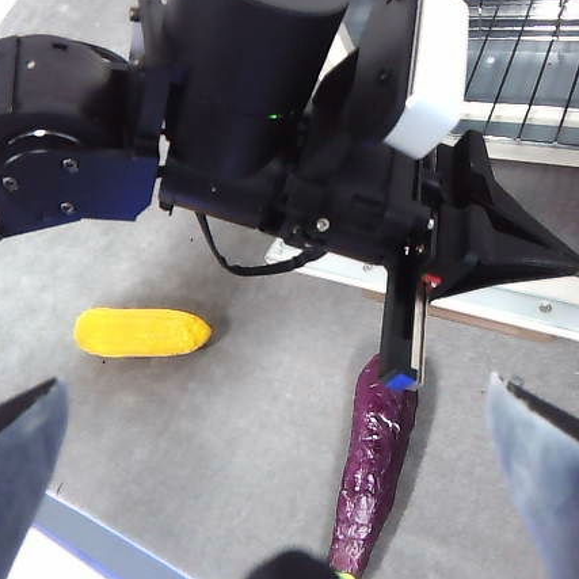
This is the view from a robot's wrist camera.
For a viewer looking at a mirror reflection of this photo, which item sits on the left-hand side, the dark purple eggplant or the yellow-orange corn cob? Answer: the dark purple eggplant
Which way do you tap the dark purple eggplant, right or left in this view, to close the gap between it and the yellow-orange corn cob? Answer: left
